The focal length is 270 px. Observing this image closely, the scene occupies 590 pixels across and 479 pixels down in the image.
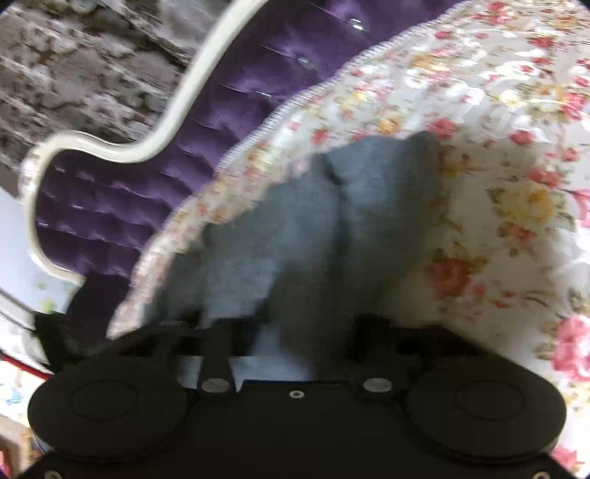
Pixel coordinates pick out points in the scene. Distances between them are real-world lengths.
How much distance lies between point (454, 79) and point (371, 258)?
0.512 feet

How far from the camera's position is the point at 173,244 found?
1.515 ft

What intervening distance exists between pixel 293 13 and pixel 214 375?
39.8cm

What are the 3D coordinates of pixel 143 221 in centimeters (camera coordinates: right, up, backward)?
(-39.8, 5.3, -63.0)

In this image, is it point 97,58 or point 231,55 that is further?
point 97,58

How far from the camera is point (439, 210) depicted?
0.127m

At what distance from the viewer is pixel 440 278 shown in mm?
111

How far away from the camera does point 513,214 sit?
0.309 feet

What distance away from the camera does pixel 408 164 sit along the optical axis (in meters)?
0.136

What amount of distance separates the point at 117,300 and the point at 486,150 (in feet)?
2.768

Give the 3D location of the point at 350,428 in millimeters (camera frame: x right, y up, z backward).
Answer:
(10, -37, -45)

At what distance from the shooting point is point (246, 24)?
30.1 cm

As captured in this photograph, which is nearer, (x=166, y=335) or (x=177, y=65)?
(x=166, y=335)

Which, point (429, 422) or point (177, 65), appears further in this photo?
point (177, 65)

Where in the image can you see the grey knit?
(313,228)

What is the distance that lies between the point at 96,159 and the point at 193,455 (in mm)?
747

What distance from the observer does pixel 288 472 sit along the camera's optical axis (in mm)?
35

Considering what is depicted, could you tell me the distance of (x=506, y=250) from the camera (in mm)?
92
